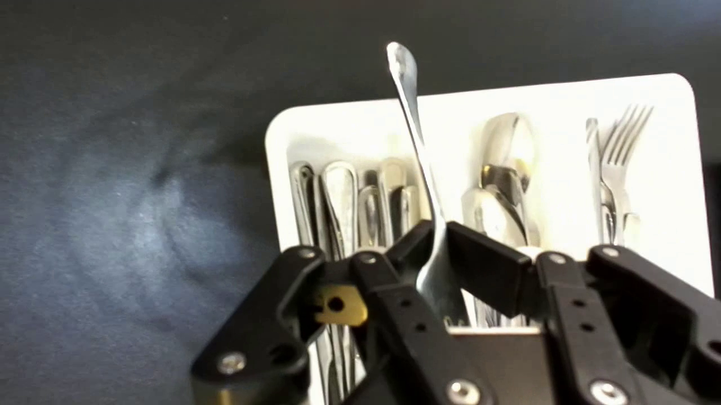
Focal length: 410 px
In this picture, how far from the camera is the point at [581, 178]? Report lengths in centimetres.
The point at [581, 178] sits about 26.3 cm away.

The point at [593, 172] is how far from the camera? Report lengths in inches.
Close to 12.0 in.

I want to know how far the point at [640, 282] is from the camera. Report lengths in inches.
The camera is 4.4 in from the point at [640, 282].

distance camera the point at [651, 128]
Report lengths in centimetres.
Roughly 30.5 cm from the viewpoint.

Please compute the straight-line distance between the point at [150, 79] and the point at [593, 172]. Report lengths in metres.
~0.303 m

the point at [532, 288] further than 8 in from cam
No.

